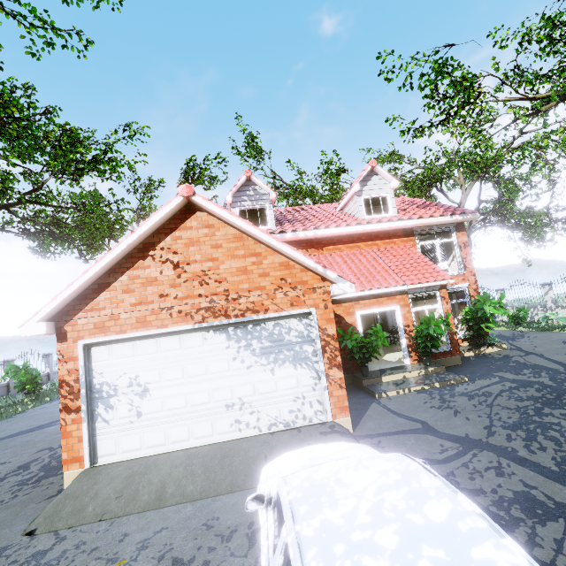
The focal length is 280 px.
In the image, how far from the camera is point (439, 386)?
8.67m

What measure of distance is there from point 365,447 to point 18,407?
17.6 meters

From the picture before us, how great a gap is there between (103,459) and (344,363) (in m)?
7.56

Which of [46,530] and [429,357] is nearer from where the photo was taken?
[46,530]

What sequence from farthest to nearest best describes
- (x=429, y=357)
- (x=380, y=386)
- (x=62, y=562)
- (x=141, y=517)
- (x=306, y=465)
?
(x=429, y=357), (x=380, y=386), (x=141, y=517), (x=62, y=562), (x=306, y=465)

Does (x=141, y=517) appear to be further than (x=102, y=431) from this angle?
No

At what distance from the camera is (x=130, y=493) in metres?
4.96

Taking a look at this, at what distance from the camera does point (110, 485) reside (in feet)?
16.9

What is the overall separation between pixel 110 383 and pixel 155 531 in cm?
306

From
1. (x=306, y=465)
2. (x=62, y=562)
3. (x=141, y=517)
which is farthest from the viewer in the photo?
(x=141, y=517)

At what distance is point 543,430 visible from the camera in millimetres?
5344

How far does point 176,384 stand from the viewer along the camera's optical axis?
244 inches

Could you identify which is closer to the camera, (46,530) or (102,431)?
(46,530)

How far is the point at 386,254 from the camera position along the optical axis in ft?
42.1

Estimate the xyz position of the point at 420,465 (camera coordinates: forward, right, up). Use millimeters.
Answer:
(2344, 1139, -1512)

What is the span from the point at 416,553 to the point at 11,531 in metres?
6.47

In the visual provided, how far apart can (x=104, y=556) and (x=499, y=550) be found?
15.5 feet

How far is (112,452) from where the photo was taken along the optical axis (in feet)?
19.3

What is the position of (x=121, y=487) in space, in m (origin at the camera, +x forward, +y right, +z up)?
(5.08, -2.90, -3.68)

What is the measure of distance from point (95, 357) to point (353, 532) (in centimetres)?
626

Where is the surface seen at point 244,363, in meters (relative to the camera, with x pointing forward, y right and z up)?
(6.41, -0.87, -1.81)

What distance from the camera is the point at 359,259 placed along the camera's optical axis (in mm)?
12625

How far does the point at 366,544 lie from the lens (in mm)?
1626
